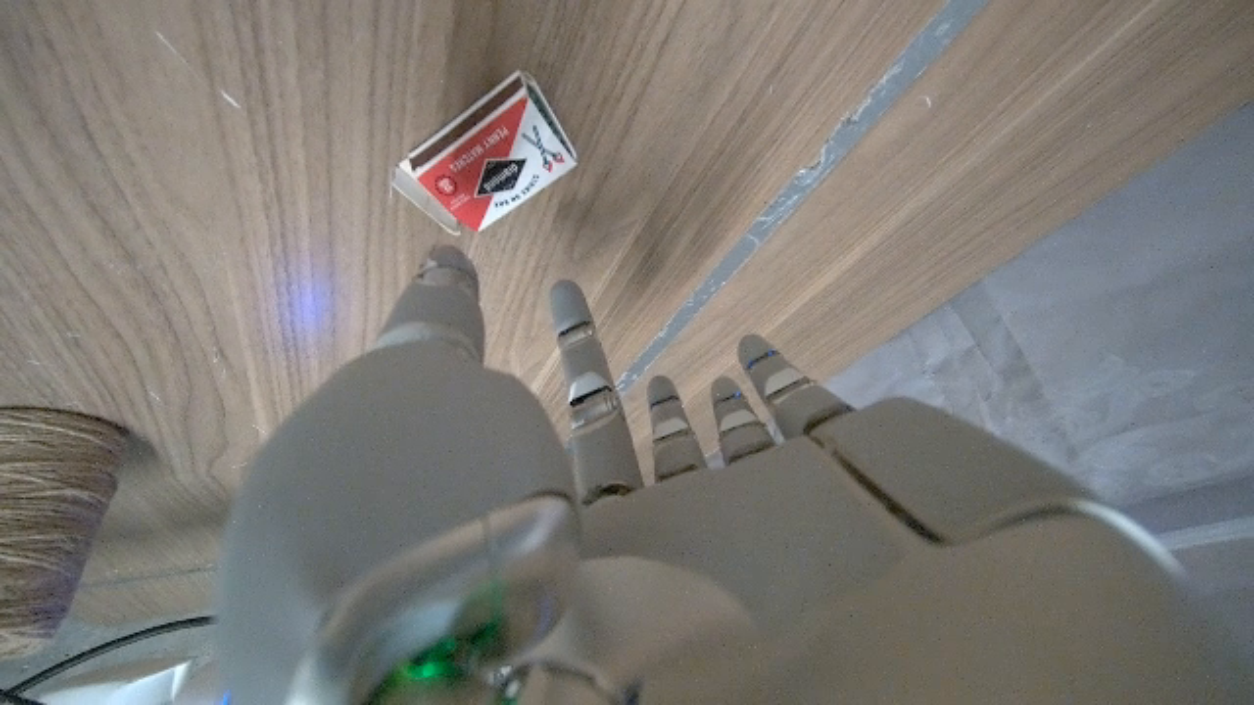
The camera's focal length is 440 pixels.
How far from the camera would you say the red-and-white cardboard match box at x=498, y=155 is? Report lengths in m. ~0.169 metres
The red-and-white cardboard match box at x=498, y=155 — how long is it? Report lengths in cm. ~6.9 centimetres
